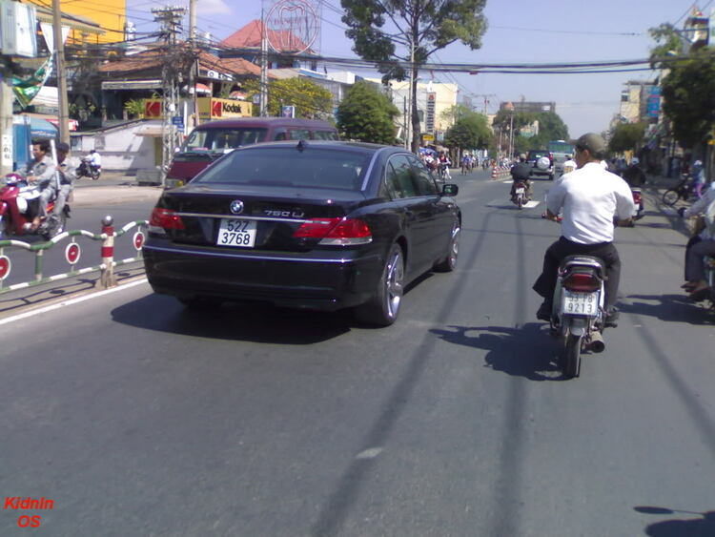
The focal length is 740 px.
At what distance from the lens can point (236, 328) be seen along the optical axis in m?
6.34

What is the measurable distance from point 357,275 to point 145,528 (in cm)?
296

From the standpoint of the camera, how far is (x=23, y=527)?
3109 mm

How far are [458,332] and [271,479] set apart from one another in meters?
3.33

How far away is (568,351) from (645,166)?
61092 millimetres

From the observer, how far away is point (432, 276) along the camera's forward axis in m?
9.45

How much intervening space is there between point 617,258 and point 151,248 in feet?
12.1

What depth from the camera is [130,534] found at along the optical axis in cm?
306

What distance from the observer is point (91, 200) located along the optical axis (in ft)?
71.8

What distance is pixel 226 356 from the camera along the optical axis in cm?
556

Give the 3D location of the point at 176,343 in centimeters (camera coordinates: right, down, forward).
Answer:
(-143, 60, 586)

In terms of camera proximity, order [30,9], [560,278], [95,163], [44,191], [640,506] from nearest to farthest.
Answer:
[640,506] → [560,278] → [44,191] → [30,9] → [95,163]

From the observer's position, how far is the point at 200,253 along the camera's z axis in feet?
18.9

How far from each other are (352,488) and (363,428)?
78cm

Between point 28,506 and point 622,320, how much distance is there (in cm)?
582

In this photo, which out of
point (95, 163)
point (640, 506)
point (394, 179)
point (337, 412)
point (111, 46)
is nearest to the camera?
point (640, 506)

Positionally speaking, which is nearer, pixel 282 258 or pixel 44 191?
pixel 282 258

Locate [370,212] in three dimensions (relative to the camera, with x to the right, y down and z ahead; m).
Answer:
(0.10, -0.46, 6.04)

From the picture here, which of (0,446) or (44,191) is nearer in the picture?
(0,446)

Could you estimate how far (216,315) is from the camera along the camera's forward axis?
6.76 meters

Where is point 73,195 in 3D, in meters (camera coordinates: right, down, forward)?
(-9.03, -2.34, 23.59)

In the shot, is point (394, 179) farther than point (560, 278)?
Yes

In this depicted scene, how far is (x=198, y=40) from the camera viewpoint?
94.9 ft
